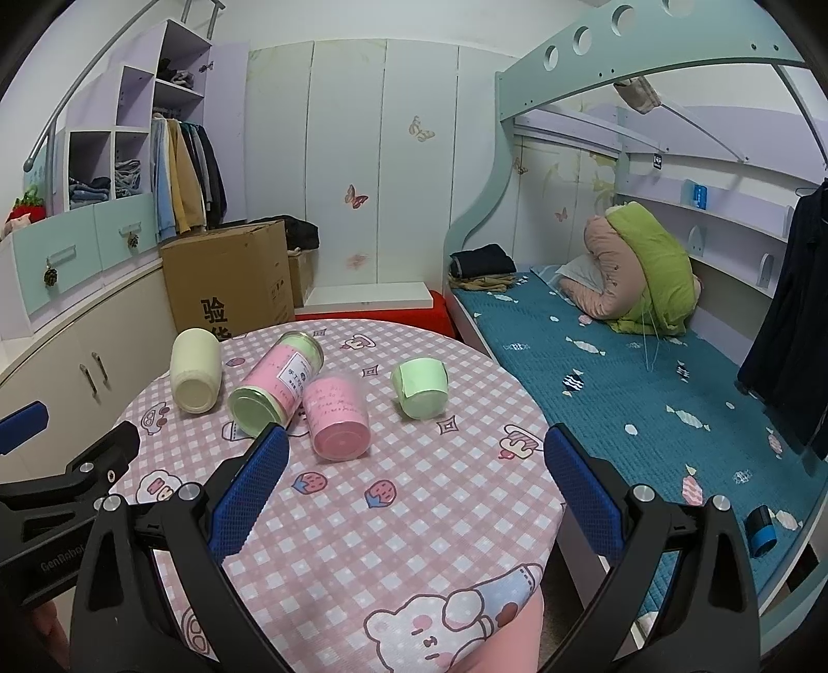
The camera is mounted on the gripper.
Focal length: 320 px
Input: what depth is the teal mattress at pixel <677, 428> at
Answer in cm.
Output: It's roughly 64.1 centimetres from the lens.
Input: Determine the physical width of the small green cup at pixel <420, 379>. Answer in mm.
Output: My estimate is 56 millimetres.
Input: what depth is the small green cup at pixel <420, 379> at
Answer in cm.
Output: It's roughly 32.7 centimetres from the lens.
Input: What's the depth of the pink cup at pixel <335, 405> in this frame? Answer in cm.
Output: Estimated at 28.1 centimetres.
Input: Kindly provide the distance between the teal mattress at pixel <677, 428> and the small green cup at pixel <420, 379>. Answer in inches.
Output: About 32.3 inches, straight-line.
